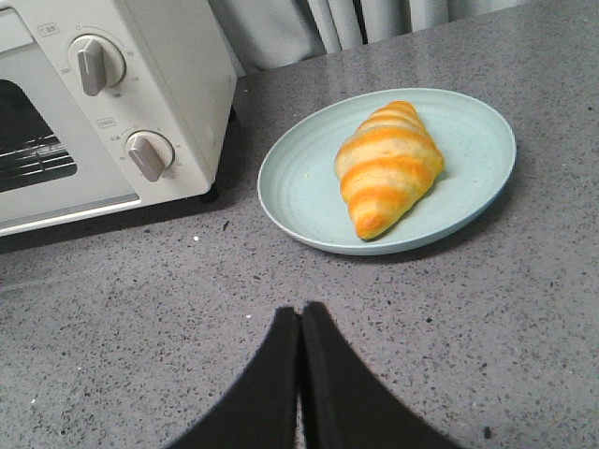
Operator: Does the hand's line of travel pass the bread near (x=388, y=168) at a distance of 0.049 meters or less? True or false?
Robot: False
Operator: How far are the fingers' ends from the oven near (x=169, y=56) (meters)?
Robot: 0.307 meters
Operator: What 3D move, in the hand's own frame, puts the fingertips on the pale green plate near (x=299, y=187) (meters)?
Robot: 0.001 meters to the right / 0.048 meters down / 0.287 meters forward
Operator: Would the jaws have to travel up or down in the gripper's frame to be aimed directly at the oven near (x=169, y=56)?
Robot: Up
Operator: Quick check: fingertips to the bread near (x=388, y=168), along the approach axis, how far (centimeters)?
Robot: 22.2 centimeters
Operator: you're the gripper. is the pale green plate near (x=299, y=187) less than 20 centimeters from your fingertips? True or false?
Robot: False
